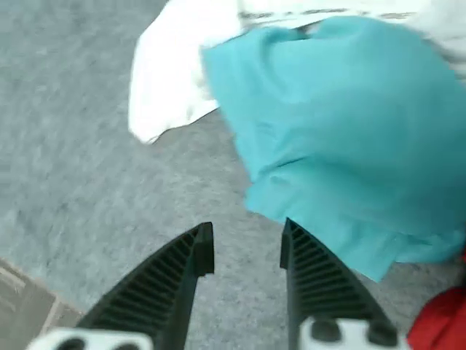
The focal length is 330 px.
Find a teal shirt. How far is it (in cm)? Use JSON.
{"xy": [350, 131], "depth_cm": 19.3}
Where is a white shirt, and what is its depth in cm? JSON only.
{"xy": [175, 72], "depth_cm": 24.6}
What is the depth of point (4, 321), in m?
1.097
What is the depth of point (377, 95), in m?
0.176
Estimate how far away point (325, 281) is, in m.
0.094
